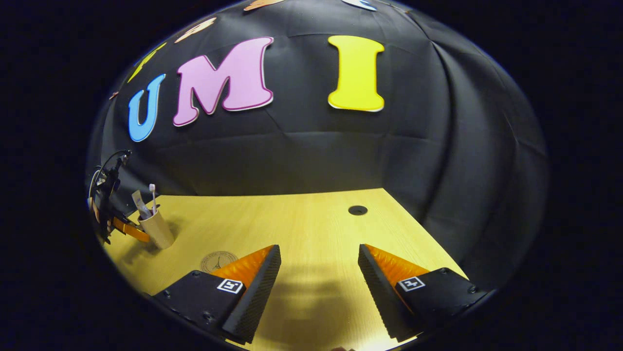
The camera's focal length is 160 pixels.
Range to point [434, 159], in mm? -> roughly 421 mm
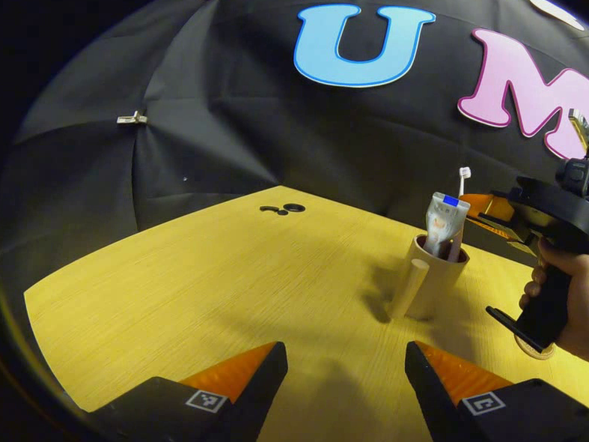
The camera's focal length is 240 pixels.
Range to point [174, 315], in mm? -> roughly 234 mm
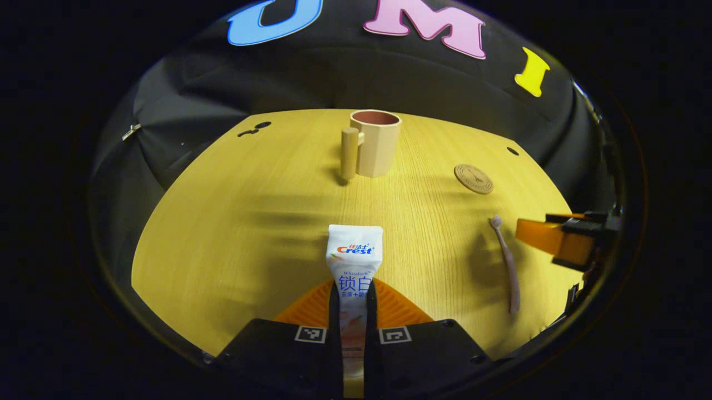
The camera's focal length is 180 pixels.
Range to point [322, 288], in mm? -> roughly 120 mm
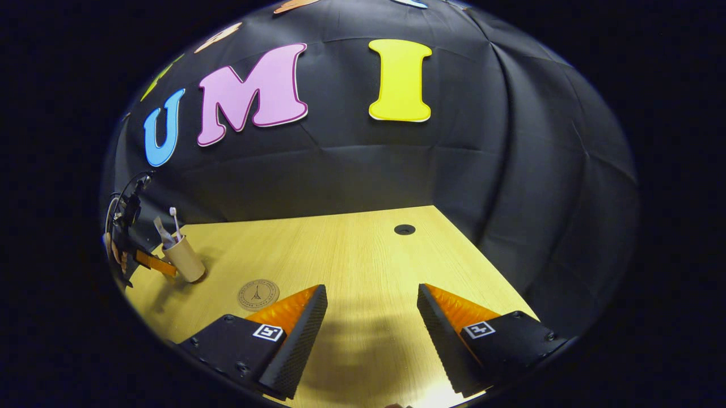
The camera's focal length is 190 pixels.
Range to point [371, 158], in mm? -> roughly 460 mm
